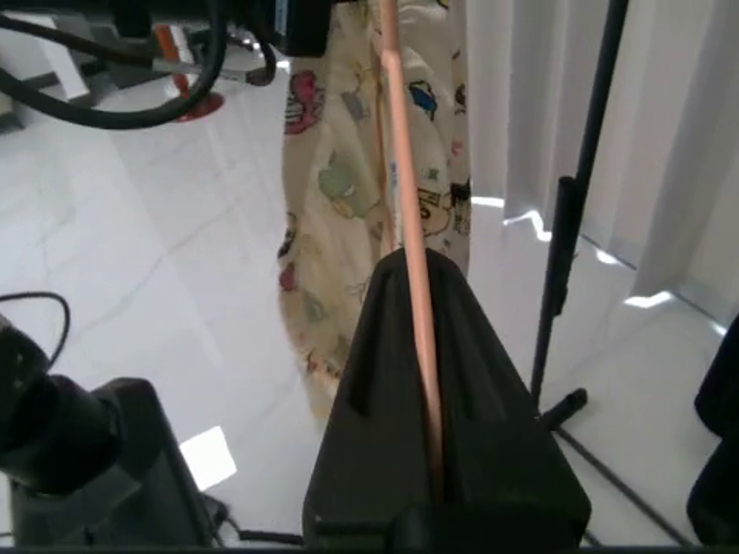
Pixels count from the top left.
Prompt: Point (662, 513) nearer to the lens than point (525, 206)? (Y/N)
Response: Y

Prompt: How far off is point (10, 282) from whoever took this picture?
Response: Roughly 192cm from the viewpoint.

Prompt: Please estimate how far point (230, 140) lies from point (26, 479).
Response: Looks like 232cm.

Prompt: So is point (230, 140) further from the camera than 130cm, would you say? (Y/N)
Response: Y

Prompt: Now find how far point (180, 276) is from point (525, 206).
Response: approx 127cm

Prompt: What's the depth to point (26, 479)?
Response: Point (26, 479) sits about 40cm away.

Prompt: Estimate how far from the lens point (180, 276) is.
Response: I'd estimate 180cm.

